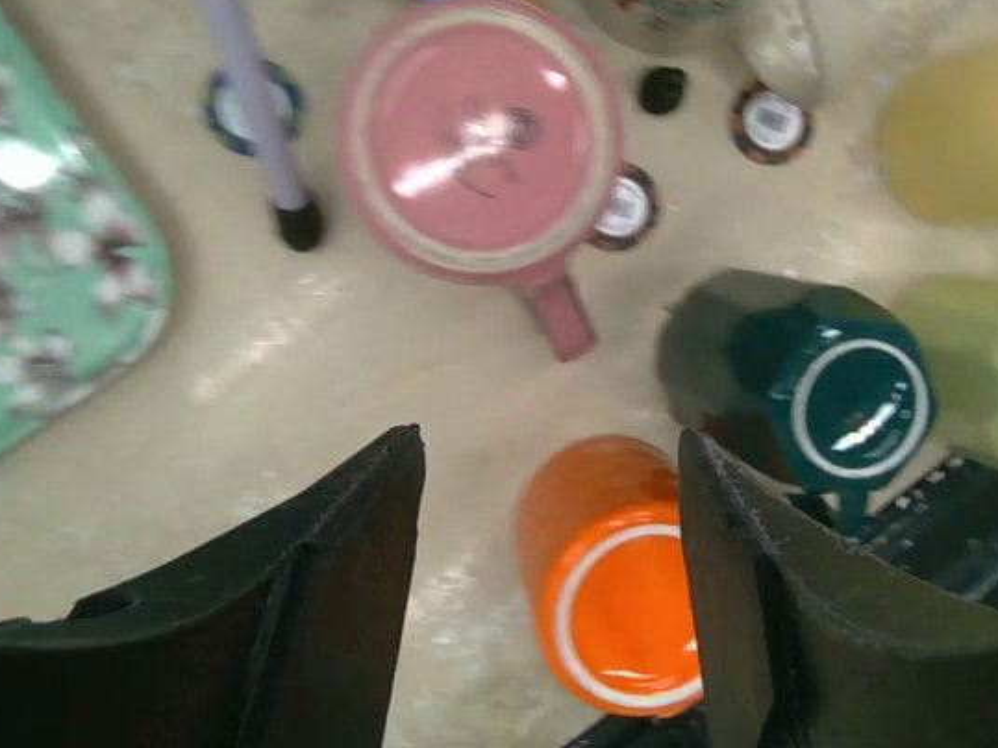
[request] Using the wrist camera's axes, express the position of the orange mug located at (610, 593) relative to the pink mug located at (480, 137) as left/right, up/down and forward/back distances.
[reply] right by 3.8 cm, down by 15.0 cm and forward by 5.8 cm
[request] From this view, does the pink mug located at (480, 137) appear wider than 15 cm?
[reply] no
